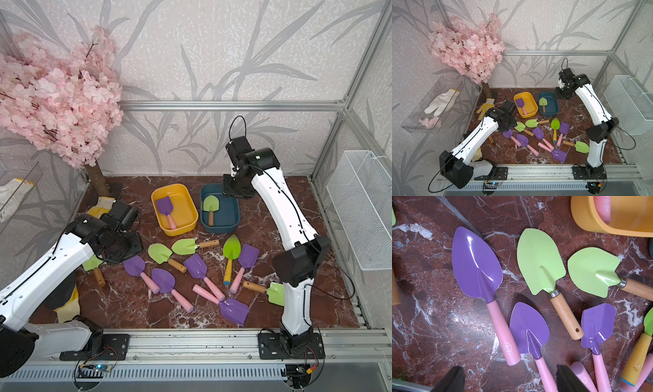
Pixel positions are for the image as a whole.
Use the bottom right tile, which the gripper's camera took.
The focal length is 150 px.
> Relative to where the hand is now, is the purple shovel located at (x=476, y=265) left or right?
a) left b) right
a) left
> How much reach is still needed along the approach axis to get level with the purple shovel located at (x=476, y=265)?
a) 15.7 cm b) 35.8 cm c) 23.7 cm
a) 15.7 cm
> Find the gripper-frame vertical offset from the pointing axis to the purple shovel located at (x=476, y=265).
Up by 1.5 cm.
